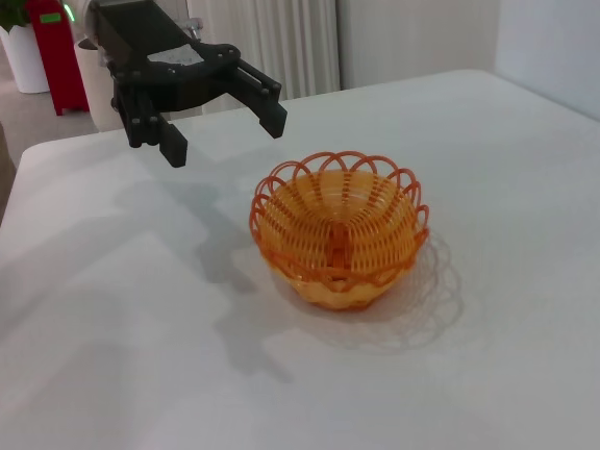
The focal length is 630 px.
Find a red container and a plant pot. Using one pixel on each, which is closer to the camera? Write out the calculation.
Red container: pixel (48, 17), depth ~ 273.5 cm
Plant pot: pixel (20, 44), depth ~ 303.4 cm
Compare the depths: 273.5 < 303.4
Answer: red container
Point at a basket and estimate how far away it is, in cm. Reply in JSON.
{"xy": [340, 220], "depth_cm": 47.9}
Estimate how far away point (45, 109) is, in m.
2.929
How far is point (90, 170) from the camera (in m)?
0.667
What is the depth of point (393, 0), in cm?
149.8
